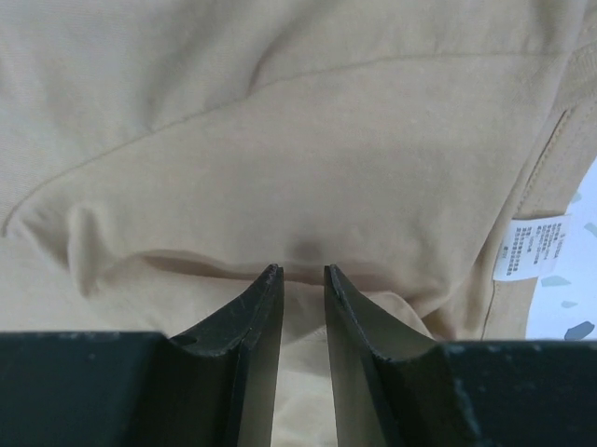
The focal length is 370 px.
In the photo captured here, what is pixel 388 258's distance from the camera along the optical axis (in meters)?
0.164

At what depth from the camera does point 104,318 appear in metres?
0.179

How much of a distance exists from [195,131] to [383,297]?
0.361 ft

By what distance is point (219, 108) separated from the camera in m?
0.138

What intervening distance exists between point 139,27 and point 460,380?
0.439ft

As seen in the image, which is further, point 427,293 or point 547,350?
point 427,293

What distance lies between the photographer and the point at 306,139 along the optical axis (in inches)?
5.70

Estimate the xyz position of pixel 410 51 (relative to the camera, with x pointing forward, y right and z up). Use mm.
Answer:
(130, 38, 64)

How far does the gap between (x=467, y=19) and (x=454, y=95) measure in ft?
0.083

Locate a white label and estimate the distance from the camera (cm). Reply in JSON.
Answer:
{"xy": [531, 246], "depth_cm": 16.9}

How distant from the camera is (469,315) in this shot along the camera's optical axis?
188 millimetres

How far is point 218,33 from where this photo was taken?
0.397ft

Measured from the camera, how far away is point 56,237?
156mm

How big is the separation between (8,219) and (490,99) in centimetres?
20.2

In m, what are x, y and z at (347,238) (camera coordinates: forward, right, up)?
(0.164, 0.018, -0.004)

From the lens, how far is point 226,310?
0.314 feet

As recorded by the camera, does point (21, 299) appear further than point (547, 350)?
Yes

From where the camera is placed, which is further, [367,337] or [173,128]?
[173,128]
